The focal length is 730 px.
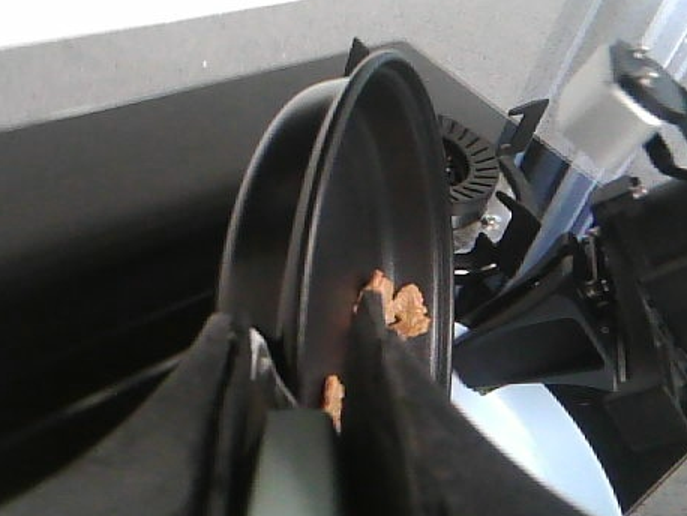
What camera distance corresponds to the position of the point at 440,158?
251mm

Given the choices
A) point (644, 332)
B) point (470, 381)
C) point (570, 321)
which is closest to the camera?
point (644, 332)

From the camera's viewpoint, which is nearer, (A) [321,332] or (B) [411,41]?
(A) [321,332]

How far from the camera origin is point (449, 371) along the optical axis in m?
0.26

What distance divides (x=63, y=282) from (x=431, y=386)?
352 mm

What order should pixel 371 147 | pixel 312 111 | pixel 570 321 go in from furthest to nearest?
pixel 570 321, pixel 371 147, pixel 312 111

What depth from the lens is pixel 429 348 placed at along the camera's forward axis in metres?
0.26

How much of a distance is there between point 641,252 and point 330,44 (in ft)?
1.55

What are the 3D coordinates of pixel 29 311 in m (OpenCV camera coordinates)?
(-0.167, 0.028, 0.389)

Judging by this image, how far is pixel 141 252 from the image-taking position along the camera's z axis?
17.16 inches

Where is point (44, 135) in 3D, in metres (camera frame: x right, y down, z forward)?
(-0.209, -0.085, 0.503)

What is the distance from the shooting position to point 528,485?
76mm

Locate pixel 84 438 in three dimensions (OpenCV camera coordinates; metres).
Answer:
(-0.122, 0.085, 0.350)

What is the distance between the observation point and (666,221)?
27.0cm

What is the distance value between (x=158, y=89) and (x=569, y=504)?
0.55 m

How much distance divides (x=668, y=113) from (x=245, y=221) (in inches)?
6.33

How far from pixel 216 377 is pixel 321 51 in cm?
60.8

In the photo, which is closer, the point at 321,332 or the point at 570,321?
the point at 321,332

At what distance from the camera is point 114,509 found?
2.51 inches

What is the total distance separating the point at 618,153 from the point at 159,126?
1.248 feet

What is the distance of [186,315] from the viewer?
40.8 centimetres

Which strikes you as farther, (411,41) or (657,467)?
(411,41)

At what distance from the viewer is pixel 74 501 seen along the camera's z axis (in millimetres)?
65
